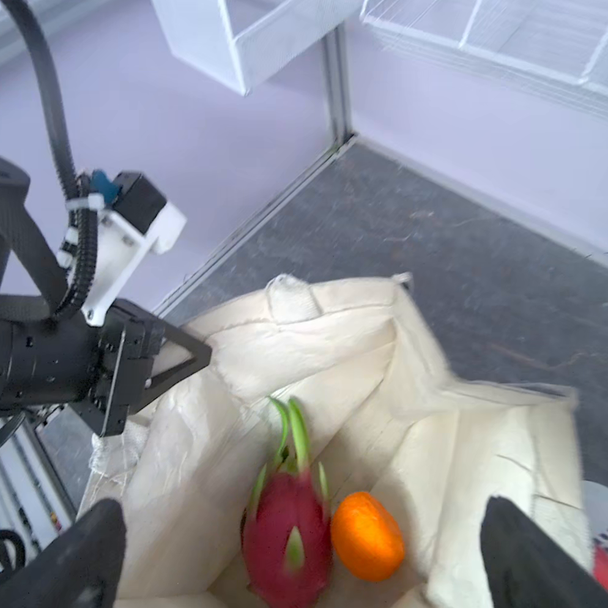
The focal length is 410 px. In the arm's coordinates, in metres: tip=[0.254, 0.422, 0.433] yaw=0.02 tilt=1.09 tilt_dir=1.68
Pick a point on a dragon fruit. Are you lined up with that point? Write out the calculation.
Dragon fruit: at (287, 544)
Spot straight below the gripper: (366, 579)
Offset right in the image: about -0.067 m
Offset up in the image: about 0.026 m
Image right, in the arm's axes = (cos(yaw), sin(yaw)) = (cos(0.02), sin(0.02)) = (1.000, 0.020)
Image up, in the arm's axes = (-sin(yaw), cos(yaw)) = (-0.020, 1.000)
Move = offset right * image right + offset up * image up = -0.067 * (1.000, 0.020) + 0.026 * (-0.020, 1.000) = (-0.068, 0.025) m
Target = tip + move = (0.254, 0.422) + (-0.068, 0.025) = (0.186, 0.447) m
Distance to move = sqrt((-0.068)^2 + 0.025^2) = 0.072 m
Lined up (within 0.02 m)? 0.072 >= 0.02, so no
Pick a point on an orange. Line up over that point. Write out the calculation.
Orange: at (367, 544)
Spot straight below the gripper: (366, 579)
Offset right in the image: about 0.004 m
Offset up in the image: about 0.025 m
Image right, in the arm's axes = (cos(yaw), sin(yaw)) = (cos(0.02), sin(0.02)) = (1.000, 0.020)
Image up, in the arm's axes = (-sin(yaw), cos(yaw)) = (-0.020, 1.000)
Move = offset right * image right + offset up * image up = 0.004 * (1.000, 0.020) + 0.025 * (-0.020, 1.000) = (0.004, 0.025) m
Target = tip + move = (0.254, 0.422) + (0.004, 0.025) = (0.258, 0.447) m
Distance to move = sqrt(0.004^2 + 0.025^2) = 0.025 m
Already lined up (within 0.02 m)? 0.025 >= 0.02, so no
